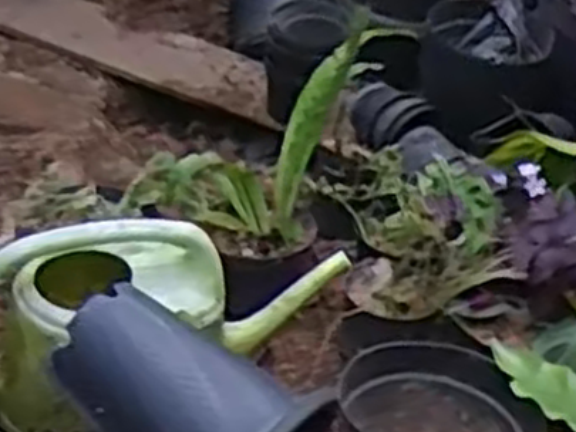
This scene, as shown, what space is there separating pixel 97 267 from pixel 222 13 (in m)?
1.313

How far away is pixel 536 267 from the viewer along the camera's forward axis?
133.4 cm

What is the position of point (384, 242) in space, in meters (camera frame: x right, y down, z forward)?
(0.149, 0.041, 1.648)

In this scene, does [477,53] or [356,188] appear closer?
[356,188]

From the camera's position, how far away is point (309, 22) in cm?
209.5

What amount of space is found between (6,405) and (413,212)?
710 mm

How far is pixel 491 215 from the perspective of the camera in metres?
1.363

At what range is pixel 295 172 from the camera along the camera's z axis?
1.621 m

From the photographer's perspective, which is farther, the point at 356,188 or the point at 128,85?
the point at 128,85

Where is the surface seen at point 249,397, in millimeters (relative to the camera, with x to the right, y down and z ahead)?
(-33, 158, 921)

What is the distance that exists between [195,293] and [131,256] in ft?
0.305

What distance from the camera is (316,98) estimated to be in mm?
1535

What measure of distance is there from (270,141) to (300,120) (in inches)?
18.76

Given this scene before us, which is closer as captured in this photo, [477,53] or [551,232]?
[551,232]

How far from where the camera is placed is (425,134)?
1.898m

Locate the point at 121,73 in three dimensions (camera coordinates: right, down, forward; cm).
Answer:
(-33.7, -28.9, 215.3)

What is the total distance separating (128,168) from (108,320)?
1.034 metres

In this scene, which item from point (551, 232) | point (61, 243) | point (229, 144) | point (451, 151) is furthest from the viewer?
point (229, 144)

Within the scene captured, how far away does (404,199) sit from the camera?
166.9 cm

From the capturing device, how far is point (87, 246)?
1.197 m

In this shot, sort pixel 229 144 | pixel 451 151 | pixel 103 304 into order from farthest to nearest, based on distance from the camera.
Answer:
pixel 229 144
pixel 451 151
pixel 103 304

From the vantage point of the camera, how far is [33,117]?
2.002 m

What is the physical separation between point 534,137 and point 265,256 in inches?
19.91
